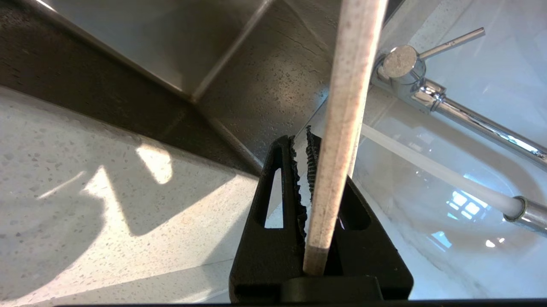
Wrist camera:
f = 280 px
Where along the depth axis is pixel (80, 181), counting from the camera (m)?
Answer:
0.18m
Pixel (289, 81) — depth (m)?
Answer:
0.44m
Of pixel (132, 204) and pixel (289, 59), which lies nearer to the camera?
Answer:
Pixel (132, 204)
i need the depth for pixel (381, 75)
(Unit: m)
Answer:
0.40m
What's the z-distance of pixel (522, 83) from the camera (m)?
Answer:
0.41m
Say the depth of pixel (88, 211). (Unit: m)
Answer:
0.20m
